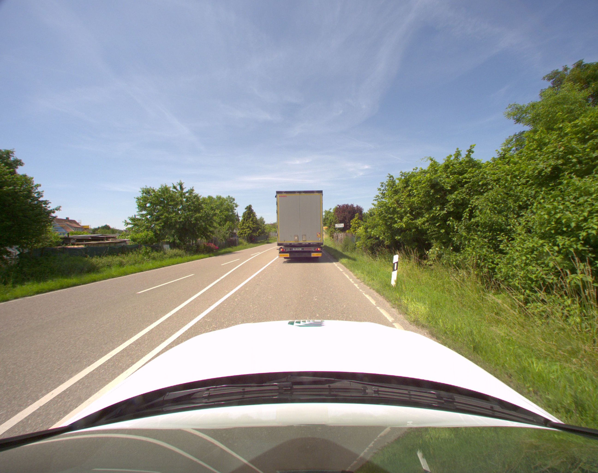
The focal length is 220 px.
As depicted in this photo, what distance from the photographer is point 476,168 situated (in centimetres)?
745

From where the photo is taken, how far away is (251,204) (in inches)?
1755

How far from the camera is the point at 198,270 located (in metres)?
10.7

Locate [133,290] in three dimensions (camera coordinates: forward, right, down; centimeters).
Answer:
(678, -516, 166)

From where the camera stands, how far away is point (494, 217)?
554cm

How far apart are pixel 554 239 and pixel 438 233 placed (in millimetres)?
3783

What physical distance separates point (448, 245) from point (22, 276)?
1565 cm

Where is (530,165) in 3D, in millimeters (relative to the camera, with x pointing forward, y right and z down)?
(5216, 5308, -1606)

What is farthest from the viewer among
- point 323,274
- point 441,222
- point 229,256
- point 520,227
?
point 229,256

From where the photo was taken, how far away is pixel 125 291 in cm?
660

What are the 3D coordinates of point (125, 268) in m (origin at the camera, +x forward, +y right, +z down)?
(11.44, -9.11, 1.71)

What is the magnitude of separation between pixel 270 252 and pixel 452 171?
15.5 m

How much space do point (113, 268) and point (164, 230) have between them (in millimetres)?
8953

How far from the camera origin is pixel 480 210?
6026 mm

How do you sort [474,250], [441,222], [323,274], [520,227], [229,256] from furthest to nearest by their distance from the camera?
[229,256] > [323,274] > [441,222] > [474,250] > [520,227]

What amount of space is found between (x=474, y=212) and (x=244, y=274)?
811 centimetres

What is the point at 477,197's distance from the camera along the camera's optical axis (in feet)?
21.7

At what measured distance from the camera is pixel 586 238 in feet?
11.2

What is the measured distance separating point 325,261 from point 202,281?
6.99m

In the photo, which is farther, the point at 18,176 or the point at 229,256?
the point at 229,256

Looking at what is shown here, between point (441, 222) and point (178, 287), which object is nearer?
point (178, 287)

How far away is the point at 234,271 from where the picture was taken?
394 inches
